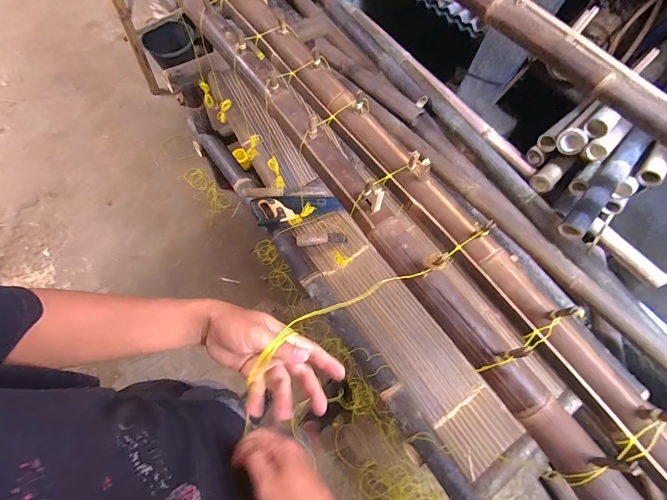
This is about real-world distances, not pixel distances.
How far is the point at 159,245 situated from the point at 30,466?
5.082 feet

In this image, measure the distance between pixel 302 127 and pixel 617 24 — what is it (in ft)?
5.550

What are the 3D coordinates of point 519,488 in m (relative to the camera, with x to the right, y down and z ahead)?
(0.716, 0.922, 1.301)

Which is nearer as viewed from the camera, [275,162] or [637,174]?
[275,162]

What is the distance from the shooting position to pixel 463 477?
96.0 cm

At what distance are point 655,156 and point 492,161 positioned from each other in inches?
19.35

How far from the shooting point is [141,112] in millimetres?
1862

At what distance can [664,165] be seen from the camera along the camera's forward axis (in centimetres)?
109.8

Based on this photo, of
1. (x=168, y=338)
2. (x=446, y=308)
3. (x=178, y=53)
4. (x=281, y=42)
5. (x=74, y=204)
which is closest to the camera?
(x=168, y=338)

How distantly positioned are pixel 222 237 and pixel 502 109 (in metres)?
1.750

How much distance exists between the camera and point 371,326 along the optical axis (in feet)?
3.664

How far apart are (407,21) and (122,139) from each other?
1773 mm

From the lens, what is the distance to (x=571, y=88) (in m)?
1.769

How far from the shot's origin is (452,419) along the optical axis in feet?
3.428

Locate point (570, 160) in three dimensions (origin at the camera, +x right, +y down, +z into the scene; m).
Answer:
(0.941, -0.357, 1.338)

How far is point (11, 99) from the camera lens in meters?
1.867

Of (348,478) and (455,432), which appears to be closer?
(455,432)

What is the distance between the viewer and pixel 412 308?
1.160 meters

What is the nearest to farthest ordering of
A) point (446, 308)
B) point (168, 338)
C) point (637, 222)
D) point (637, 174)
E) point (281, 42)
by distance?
point (168, 338) → point (446, 308) → point (281, 42) → point (637, 174) → point (637, 222)

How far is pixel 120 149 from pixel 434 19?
6.077ft

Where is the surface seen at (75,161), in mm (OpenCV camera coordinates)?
(-1331, -456, 1741)

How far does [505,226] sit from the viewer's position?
1192 mm

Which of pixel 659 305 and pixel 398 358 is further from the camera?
pixel 659 305
